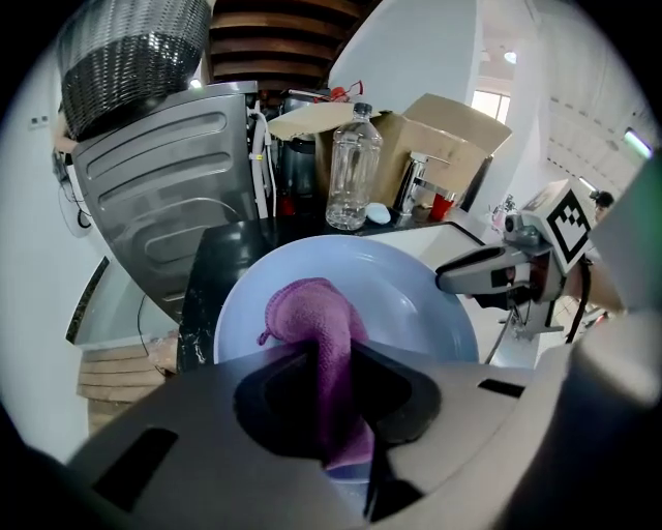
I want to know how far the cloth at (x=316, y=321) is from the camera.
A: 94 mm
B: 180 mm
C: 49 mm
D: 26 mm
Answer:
A
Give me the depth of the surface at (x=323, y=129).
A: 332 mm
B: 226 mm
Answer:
B
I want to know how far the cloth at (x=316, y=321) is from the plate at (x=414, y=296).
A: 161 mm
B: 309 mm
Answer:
A
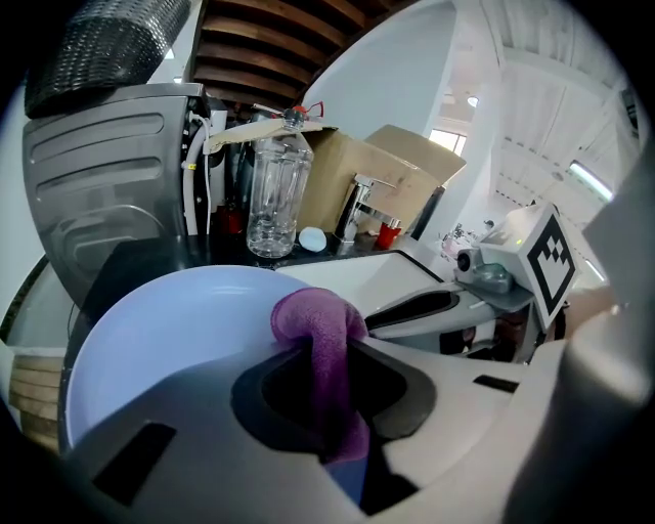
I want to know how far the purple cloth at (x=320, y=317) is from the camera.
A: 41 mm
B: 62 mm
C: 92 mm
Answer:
C
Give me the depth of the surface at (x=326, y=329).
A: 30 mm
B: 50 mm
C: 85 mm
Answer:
C
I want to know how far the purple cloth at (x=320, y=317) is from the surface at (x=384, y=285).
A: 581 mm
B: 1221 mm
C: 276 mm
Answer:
C
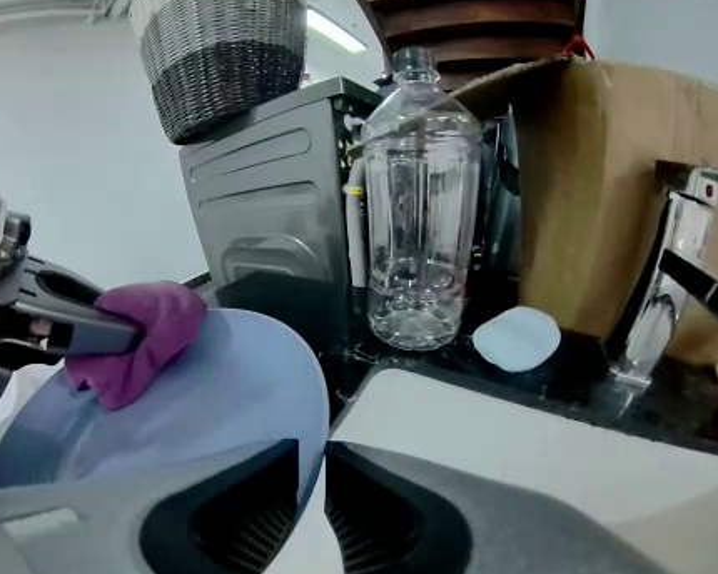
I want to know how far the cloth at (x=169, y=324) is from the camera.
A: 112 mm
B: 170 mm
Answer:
B
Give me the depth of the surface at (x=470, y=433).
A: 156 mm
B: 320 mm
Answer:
A
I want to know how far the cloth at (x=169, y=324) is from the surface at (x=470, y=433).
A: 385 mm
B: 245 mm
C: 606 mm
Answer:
B
